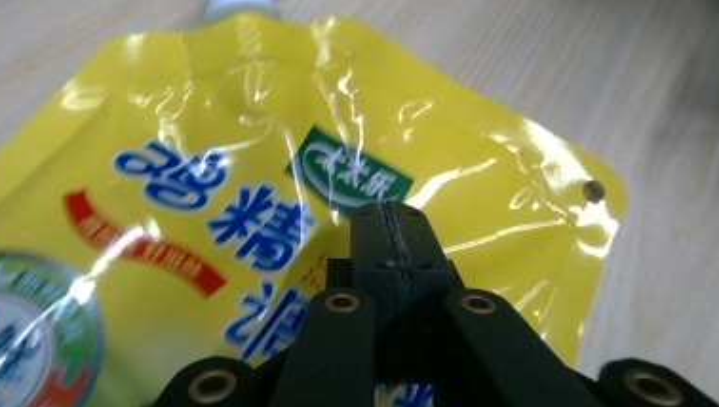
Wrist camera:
<question>Which is further off, the spot at pixel (626, 4) or the pouch at pixel (259, 174)?</question>
<answer>The spot at pixel (626, 4)</answer>
<question>Which is further off, the spot at pixel (640, 291) or the spot at pixel (6, 242)?</question>
<answer>The spot at pixel (640, 291)</answer>
<question>Which is further off, the spot at pixel (710, 16) or the spot at pixel (58, 295)?</question>
<answer>The spot at pixel (710, 16)</answer>
<question>Which is further off, the spot at pixel (541, 153) or the spot at pixel (183, 50)?</question>
<answer>The spot at pixel (541, 153)</answer>
<question>From the spot at pixel (640, 291), how far is the pouch at pixel (259, 174)?</question>
<answer>Approx. 113 mm</answer>
